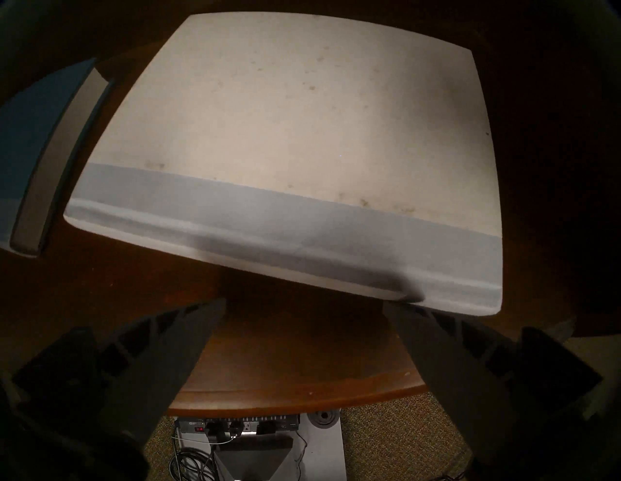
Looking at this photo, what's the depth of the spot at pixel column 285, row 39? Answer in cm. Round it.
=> Approx. 14 centimeters
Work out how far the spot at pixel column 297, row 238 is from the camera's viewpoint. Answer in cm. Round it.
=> Approx. 10 centimeters
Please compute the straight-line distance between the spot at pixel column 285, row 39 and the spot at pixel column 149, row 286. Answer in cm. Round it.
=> Approx. 17 centimeters
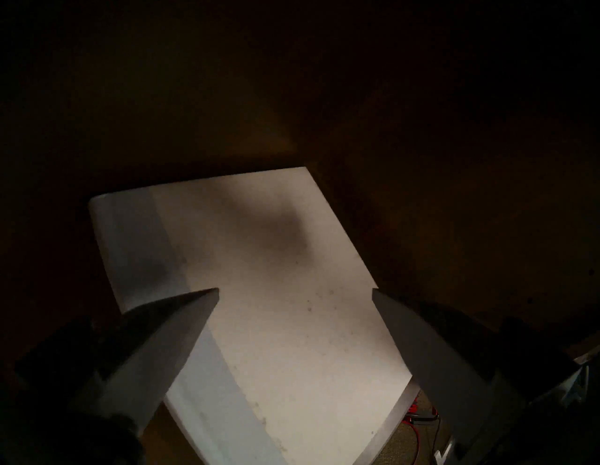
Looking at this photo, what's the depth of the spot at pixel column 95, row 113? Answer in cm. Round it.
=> Approx. 9 centimeters
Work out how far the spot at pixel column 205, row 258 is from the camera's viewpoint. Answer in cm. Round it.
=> Approx. 15 centimeters
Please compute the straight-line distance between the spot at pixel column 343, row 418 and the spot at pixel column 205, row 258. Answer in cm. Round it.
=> Approx. 15 centimeters
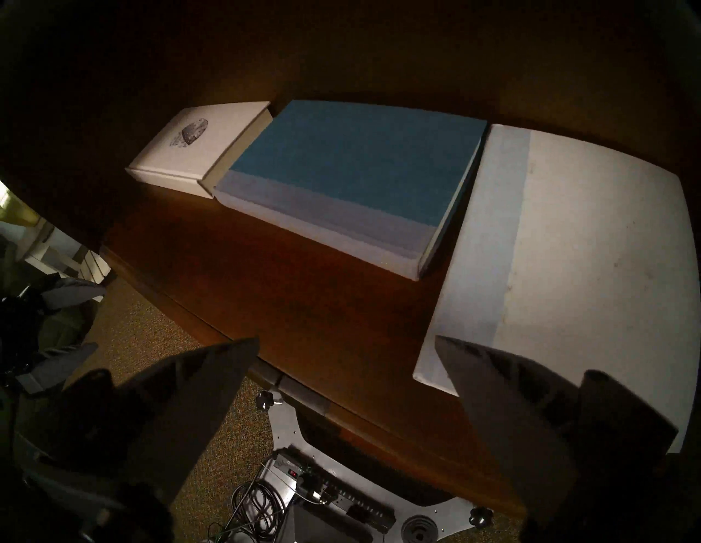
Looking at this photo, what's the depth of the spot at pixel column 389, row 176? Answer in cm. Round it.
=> Approx. 22 centimeters
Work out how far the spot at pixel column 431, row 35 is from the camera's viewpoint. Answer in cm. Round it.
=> Approx. 20 centimeters
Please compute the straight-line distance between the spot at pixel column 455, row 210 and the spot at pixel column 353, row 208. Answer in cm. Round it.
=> Approx. 9 centimeters
